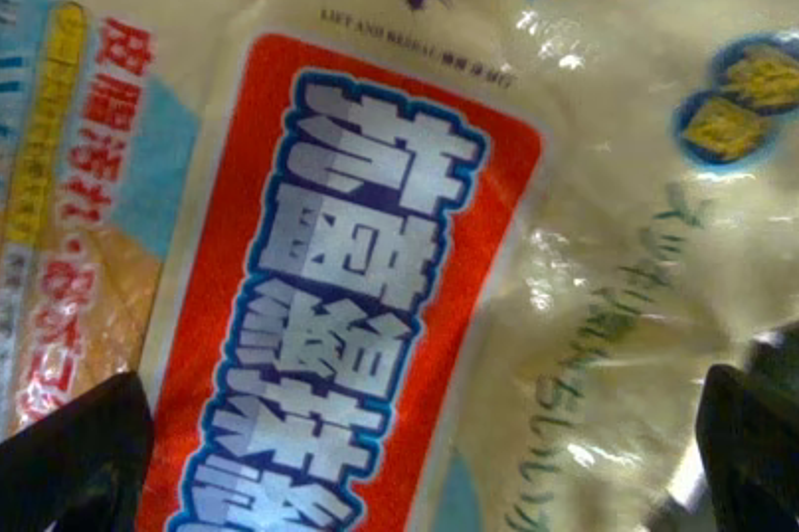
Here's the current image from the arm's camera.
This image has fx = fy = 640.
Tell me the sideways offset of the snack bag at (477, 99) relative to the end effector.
0.8 centimeters right
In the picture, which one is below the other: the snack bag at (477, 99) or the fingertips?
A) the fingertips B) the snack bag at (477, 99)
A) the fingertips
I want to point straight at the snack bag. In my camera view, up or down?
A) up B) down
A) up
